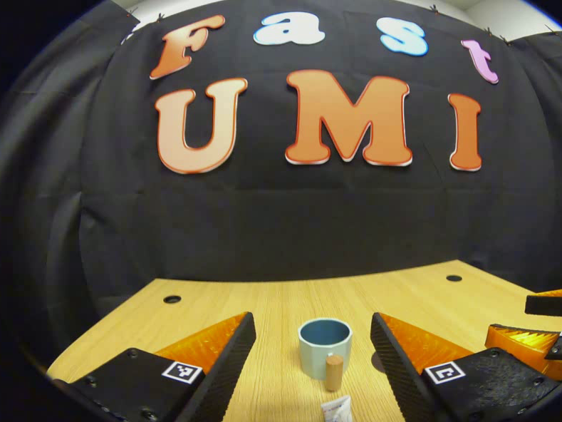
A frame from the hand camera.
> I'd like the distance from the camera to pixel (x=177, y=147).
Roughly 65.3 cm.
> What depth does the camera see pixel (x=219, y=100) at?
Roughly 61.5 cm.
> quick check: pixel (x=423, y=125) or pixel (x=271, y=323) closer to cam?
Pixel (x=271, y=323).
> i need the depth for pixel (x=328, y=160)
Roughly 62.1 cm.
